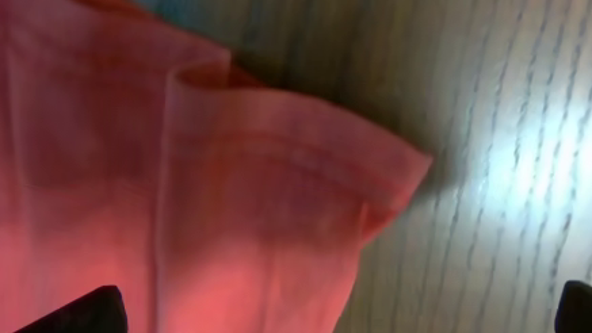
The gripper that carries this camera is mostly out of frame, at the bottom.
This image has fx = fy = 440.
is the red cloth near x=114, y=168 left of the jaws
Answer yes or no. Yes
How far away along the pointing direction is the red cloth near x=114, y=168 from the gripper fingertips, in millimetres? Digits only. 46
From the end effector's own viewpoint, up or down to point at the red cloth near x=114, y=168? up
